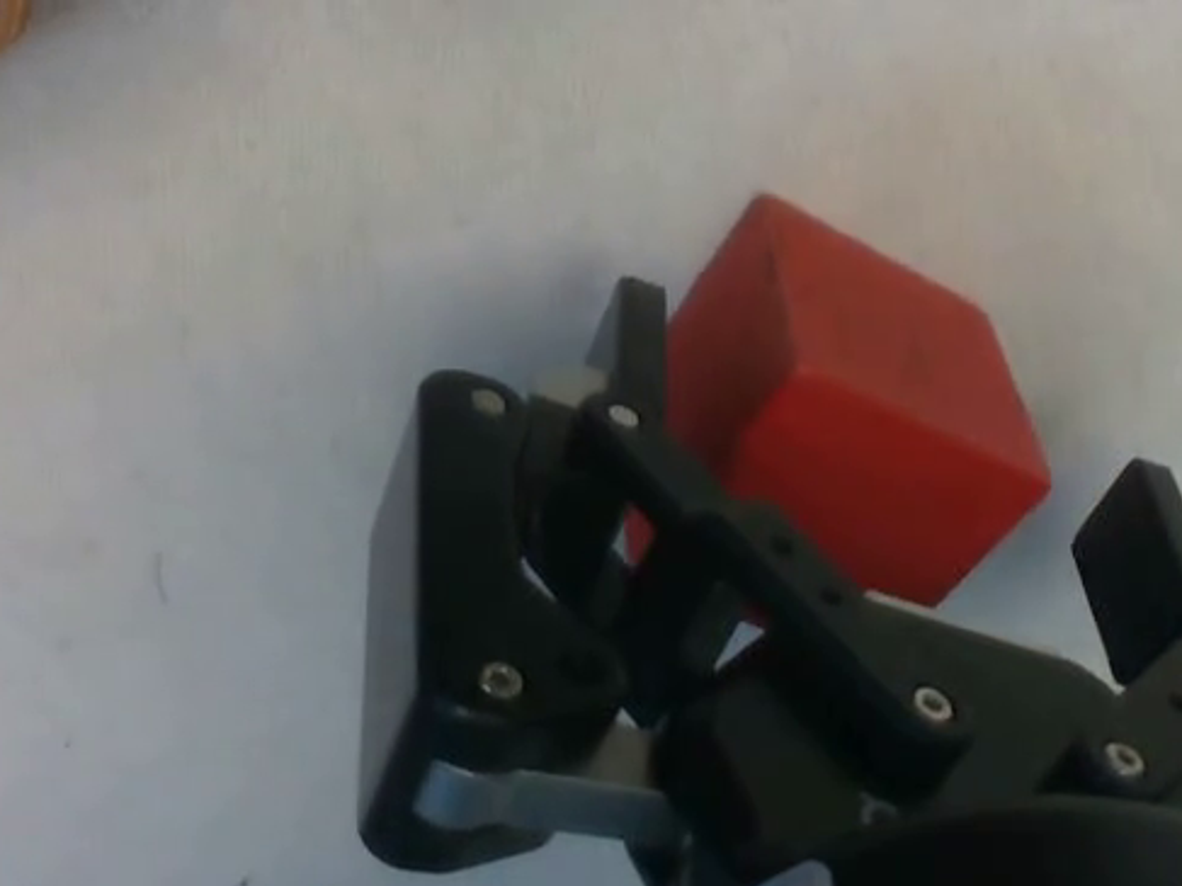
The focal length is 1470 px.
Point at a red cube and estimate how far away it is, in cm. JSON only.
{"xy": [843, 394], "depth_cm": 21.1}
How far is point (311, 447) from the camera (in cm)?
27.1
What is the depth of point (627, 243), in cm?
24.8
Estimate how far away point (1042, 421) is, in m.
0.28
